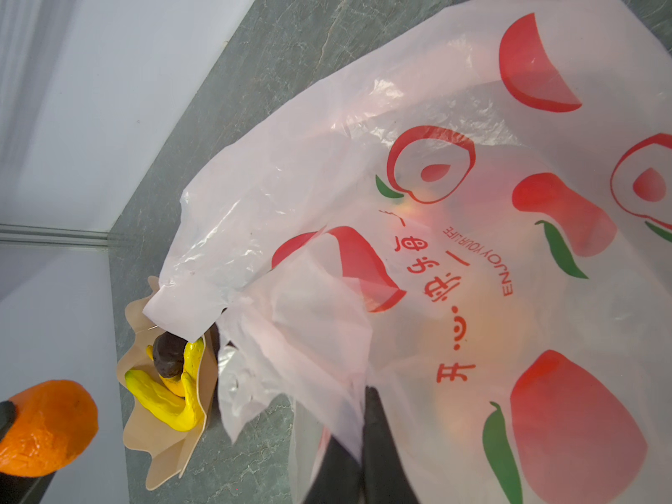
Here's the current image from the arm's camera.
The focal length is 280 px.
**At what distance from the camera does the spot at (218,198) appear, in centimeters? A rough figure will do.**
23 centimeters

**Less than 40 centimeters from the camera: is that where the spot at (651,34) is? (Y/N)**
Y

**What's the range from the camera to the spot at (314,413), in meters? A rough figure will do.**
0.09 meters

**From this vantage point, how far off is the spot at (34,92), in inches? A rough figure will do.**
19 inches

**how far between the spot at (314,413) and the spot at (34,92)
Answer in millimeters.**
684 millimeters

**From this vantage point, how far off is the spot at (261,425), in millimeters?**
369 millimeters

